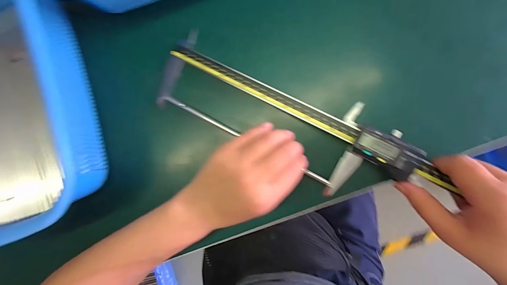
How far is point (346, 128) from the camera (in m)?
0.239
